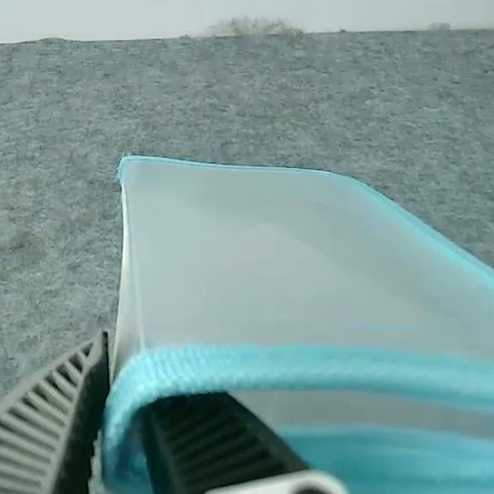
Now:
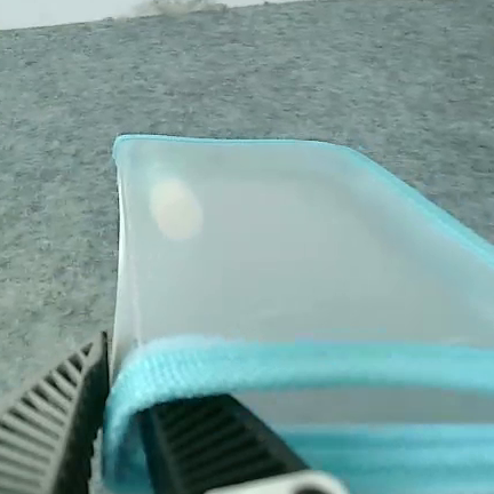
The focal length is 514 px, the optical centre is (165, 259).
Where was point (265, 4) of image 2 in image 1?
[342, 31]
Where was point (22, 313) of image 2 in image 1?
[89, 317]
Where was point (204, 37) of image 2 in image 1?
[278, 60]
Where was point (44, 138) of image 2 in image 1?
[117, 149]
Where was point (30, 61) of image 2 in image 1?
[107, 73]
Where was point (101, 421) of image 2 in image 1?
on the gripper
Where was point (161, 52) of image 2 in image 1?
[235, 72]
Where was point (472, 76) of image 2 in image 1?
out of view
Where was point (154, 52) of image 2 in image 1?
[228, 72]
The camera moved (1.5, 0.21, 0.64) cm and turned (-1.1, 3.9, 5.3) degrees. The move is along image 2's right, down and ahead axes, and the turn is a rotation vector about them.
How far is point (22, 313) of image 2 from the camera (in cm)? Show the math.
Match in image 1: (89, 317)
Lens distortion: small
With the camera's turn undone = (89, 317) rotated by (1.1, -3.9, -5.3) degrees = (58, 316)
Parallax in x = 58 - 22 = 36 px
Pixels from centre = 58 - 165 = -107 px
Depth = (focal length * move right - pixels from centre * move ahead) / parallax = (514 * 1.5 - (-107) * 0.64) / 36 = (771 - (-68.48)) / 36 = 839.48 / 36 = 23.3 cm
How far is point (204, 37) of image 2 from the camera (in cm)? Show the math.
Match in image 1: (278, 60)
Lens distortion: small
With the camera's turn undone = (278, 60) rotated by (1.1, -3.9, -5.3) degrees = (223, 43)
Parallax in x = 223 - 204 = 19 px
Pixels from centre = 223 - 165 = 58 px
Depth = (focal length * move right - pixels from centre * move ahead) / parallax = (514 * 1.5 - 58 * 0.64) / 19 = (771 - 37.12) / 19 = 733.88 / 19 = 38.6 cm
